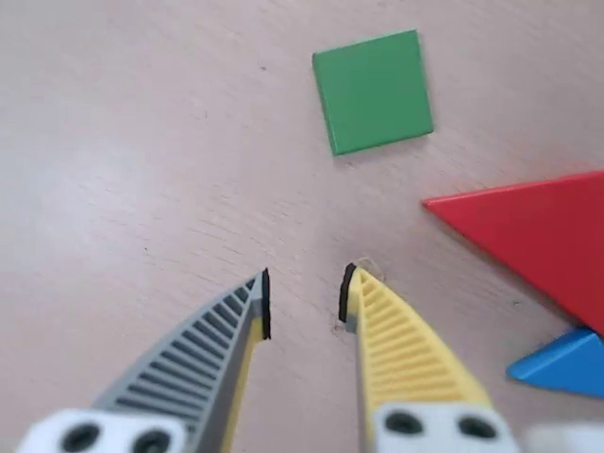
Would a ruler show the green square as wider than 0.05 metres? no
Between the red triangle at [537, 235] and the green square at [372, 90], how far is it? roughly 0.08 metres
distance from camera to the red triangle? roughly 0.16 metres
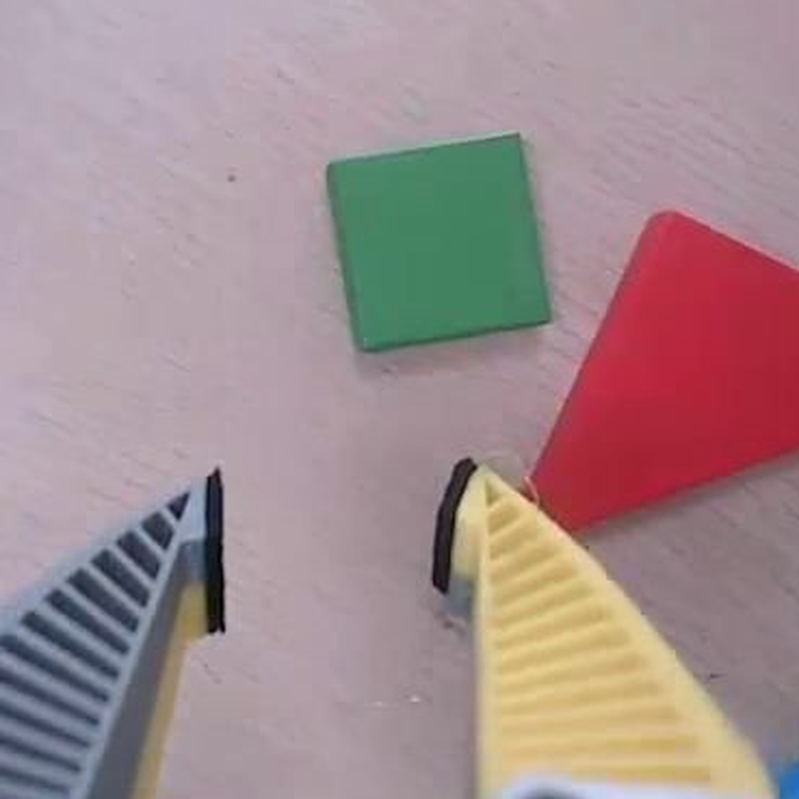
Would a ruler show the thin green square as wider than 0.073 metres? no
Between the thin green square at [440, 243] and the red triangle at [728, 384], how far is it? roughly 0.06 metres
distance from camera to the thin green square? roughly 0.18 metres
